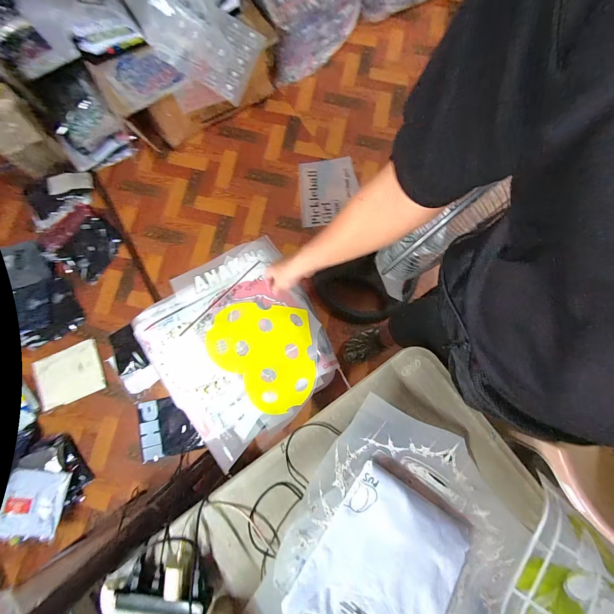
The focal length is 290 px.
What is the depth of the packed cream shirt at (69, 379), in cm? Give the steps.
Edge pixels: (36, 389), (101, 361)
Actual span ≈ 31.6 cm
Apparent span = sqrt((101 - 36)^2 + (389 - 361)^2) = 71 px
Depth = focal length * actual span / apparent span = 290 * 31.6 / 71 = 129.1 cm
